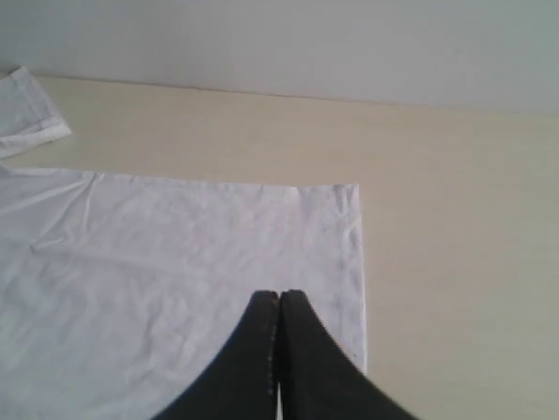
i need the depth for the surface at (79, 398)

36.5 cm.

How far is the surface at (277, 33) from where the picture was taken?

50.3 cm.

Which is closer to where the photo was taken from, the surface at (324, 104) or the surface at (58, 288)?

The surface at (58, 288).

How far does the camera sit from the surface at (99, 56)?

58.5 cm.

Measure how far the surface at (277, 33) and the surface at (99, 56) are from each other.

24.1 cm.

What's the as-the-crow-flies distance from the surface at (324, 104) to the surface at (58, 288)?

36.0 cm.

